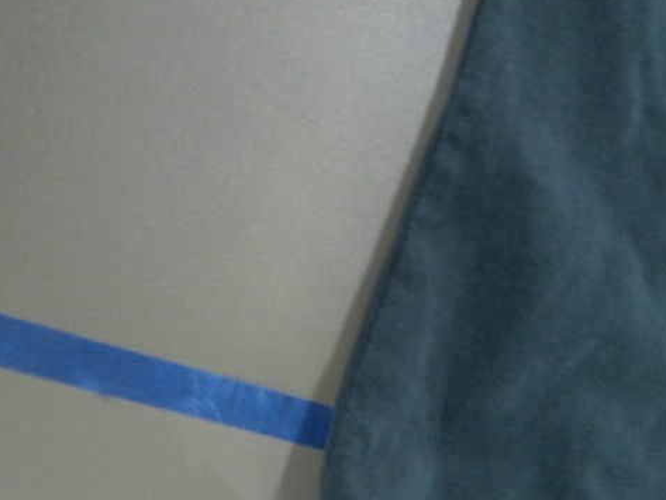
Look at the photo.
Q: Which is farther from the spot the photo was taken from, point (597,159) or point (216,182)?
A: Point (597,159) sits farther back.
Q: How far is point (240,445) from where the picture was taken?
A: 15.6 cm from the camera.
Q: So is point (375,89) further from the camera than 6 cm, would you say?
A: Yes.
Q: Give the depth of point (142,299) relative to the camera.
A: About 14.7 cm from the camera.
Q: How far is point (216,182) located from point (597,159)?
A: Best guess: 10.4 cm.
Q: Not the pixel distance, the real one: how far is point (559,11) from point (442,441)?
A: Straight line: 11.8 cm.
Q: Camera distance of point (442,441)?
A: About 17.0 cm.
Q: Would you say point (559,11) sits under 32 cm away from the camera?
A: Yes.
